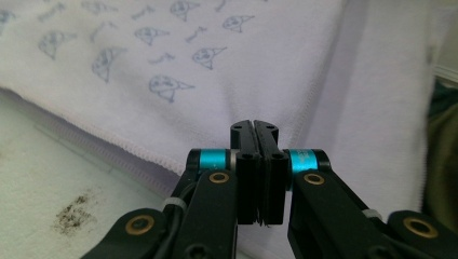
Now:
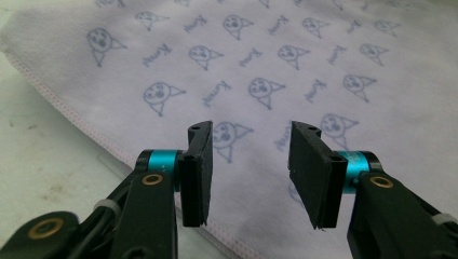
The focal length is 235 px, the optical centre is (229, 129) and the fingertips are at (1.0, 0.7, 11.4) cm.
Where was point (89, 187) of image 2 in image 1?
[26, 151]
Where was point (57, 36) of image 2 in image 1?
out of view
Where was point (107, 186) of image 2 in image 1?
[44, 148]
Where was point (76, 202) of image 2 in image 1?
[15, 163]
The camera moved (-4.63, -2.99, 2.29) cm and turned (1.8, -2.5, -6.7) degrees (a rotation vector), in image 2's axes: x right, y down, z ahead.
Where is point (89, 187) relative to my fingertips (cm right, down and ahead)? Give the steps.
Match in image 1: (26, 151)
Lens distortion: small
Without the rotation = (26, 151) rotated by (-1.8, 2.5, 6.7) degrees = (41, 135)
Parallax in y = 135 − 187 = -52 px
Pixels from centre = 135 − 129 = 6 px
Depth = (focal length × move down − pixels from centre × move ahead) / parallax = (235 × (-2.99) − 6 × 2.29) / (-52) = (-702.65 − 13.74) / (-52) = -716.39 / (-52) = 13.8 cm
Right of the camera = (x − centre x) × depth / focal length = (89 − 229) × 13.8 / 235 = -8.2 cm
Down from the camera = (y − centre y) × depth / focal length = (187 − 129) × 13.8 / 235 = 3.4 cm
Offset = (right, down, depth) − fingertips = (-8.2, 3.4, 13.8) − (1.0, 0.7, 11.4) = (-9.2, 2.7, 2.4) cm
Would the fingertips close on that exact spot? no
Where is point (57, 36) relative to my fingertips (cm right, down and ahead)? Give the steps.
Match in image 1: out of view, so can't triangulate
Estimated depth ≈ 17.7 cm
Right of the camera ≈ -13.1 cm
Down from the camera ≈ -7.1 cm
Offset = (right, down, depth) − fingertips = (-13.1, -7.1, 17.7) − (1.0, 0.7, 11.4) = (-14.1, -7.8, 6.3) cm
Would the fingertips close on that exact spot? no
